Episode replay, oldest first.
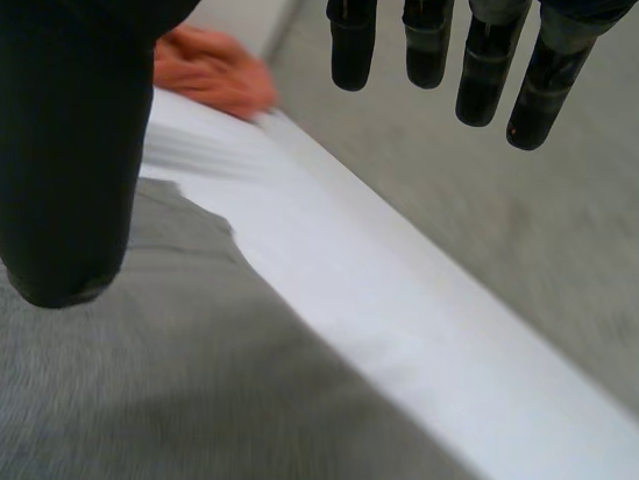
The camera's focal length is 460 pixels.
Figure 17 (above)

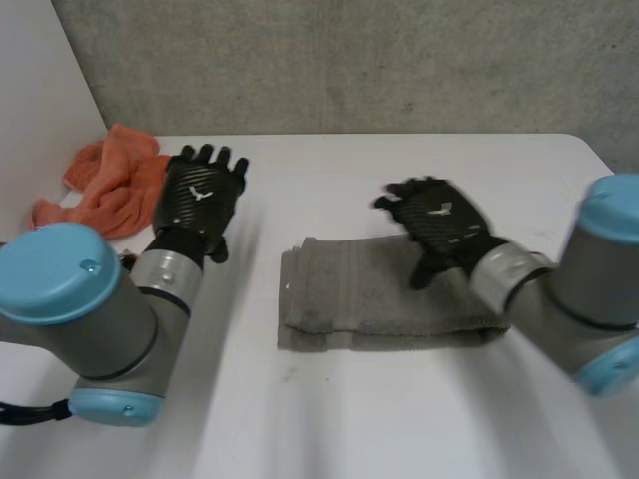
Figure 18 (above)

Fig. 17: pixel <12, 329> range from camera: 0.19 metres
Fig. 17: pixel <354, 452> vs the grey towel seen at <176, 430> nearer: the grey towel seen at <176, 430>
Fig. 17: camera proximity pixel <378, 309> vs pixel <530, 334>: pixel <378, 309>
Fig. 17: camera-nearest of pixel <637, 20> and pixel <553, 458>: pixel <553, 458>
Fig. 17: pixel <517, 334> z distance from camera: 0.54 metres
